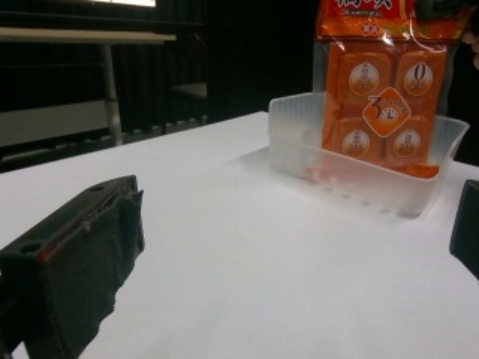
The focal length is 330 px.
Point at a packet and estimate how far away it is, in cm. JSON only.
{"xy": [383, 53], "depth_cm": 39.1}
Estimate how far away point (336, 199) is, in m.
0.40
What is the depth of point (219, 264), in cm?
27.6
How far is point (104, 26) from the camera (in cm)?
108.3
